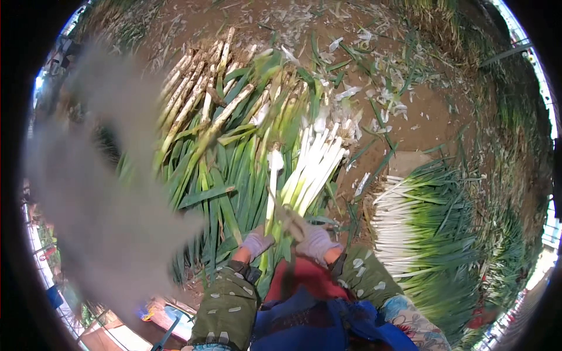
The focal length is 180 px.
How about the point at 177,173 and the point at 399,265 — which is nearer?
the point at 177,173

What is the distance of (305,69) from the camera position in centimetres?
68.9

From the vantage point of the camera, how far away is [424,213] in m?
1.035

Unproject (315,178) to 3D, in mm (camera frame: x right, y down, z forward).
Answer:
(78, 1, 635)

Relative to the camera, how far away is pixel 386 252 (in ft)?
3.326

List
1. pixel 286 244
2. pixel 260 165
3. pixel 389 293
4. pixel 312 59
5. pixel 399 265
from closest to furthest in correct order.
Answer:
pixel 389 293
pixel 286 244
pixel 260 165
pixel 399 265
pixel 312 59

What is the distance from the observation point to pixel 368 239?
1.094 metres

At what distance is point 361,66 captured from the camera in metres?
1.097

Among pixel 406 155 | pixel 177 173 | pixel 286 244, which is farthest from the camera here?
pixel 406 155

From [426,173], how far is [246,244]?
56.57 inches

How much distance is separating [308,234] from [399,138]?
117.8cm

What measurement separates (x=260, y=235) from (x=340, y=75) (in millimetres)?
1190

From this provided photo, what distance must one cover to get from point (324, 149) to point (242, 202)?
0.364m

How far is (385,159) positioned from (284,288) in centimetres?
114.0

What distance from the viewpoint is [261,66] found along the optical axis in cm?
59.7

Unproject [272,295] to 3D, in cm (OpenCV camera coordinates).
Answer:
(-5.8, 32.3, 41.8)

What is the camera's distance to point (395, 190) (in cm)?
115.4

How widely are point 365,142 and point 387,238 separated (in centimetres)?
67.8

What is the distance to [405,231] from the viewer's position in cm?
102.5

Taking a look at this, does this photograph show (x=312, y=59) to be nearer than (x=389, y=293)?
No

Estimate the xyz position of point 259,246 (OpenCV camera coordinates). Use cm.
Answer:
(-8.9, 17.7, 44.0)

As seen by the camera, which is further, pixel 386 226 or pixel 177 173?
pixel 386 226

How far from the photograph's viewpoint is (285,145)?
654mm
